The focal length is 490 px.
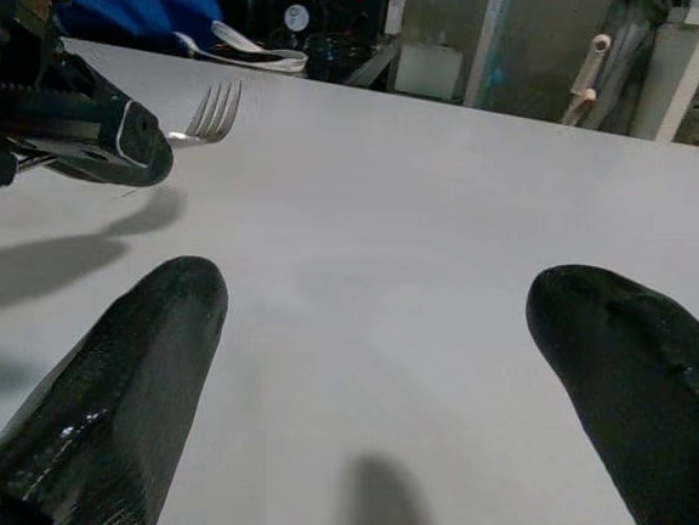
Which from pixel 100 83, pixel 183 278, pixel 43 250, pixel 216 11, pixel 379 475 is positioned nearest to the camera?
pixel 183 278

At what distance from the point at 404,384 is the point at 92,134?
120 mm

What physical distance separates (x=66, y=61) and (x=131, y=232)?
88mm

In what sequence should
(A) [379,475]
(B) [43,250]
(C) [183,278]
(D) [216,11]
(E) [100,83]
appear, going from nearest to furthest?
1. (C) [183,278]
2. (A) [379,475]
3. (E) [100,83]
4. (B) [43,250]
5. (D) [216,11]

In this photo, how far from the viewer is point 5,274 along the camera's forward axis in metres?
0.181

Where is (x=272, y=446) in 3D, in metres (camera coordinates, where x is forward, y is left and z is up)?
(0.132, 0.021, -0.050)

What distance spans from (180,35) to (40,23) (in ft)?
2.040

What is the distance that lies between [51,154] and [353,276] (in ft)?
0.396

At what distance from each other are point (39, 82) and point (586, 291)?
6.08 inches

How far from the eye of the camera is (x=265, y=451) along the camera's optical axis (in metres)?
0.130

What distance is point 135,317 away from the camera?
0.071 metres

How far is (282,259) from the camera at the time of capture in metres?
0.217

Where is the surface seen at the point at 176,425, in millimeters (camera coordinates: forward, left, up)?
(76, 27, -26)

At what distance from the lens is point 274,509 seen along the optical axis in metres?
0.117

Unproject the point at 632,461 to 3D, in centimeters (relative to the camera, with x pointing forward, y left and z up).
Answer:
(7.3, -4.2, -2.9)

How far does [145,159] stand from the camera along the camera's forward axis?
152 mm

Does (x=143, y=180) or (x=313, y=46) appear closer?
(x=143, y=180)

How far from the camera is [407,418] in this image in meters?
0.148

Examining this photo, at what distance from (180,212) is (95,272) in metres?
0.062

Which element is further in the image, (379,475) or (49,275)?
(49,275)

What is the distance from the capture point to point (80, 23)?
0.657 m

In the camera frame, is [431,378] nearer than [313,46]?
Yes

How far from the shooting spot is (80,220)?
22.3 centimetres
